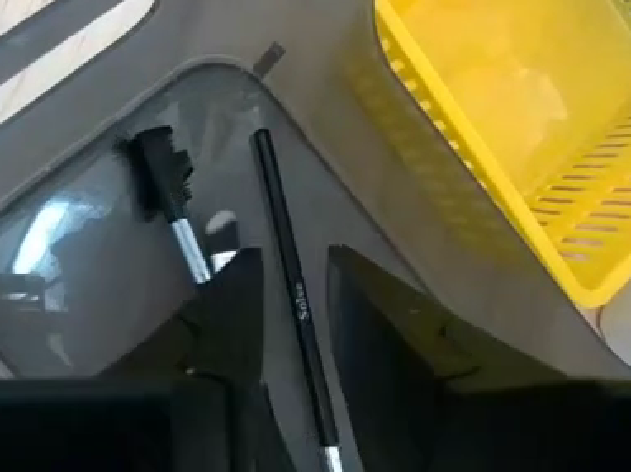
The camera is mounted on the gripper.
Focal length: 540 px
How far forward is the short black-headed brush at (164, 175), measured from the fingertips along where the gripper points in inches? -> 2.5 inches
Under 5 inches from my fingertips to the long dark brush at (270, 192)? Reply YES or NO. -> YES
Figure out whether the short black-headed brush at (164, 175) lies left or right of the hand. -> left
